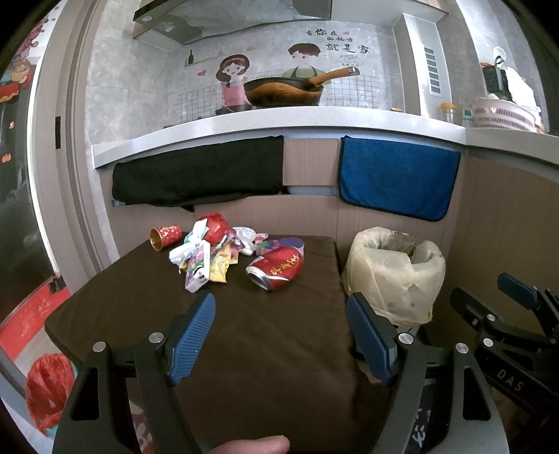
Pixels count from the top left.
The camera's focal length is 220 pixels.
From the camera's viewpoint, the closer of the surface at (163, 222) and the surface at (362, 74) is the surface at (163, 222).
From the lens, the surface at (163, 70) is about 0.867 meters away.
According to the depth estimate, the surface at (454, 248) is 0.528 meters from the camera.
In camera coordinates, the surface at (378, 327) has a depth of 0.078 meters.
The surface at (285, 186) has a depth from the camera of 0.582 meters.
